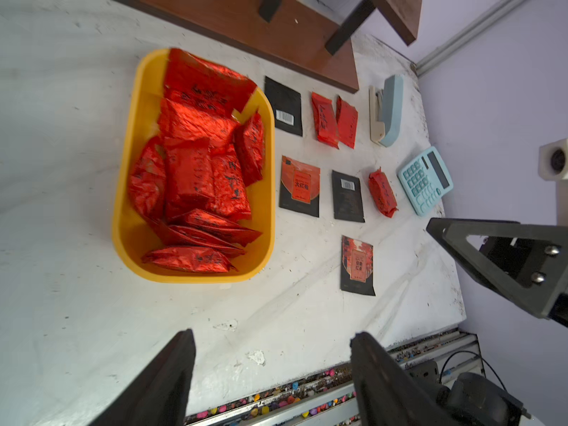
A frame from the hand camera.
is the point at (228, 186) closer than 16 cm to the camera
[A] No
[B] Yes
[A]

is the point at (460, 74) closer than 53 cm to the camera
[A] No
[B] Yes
[A]

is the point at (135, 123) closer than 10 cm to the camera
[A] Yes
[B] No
[B]

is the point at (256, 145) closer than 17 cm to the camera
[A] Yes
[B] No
[B]

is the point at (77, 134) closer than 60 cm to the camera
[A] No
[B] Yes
[B]

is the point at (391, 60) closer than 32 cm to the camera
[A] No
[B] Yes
[A]

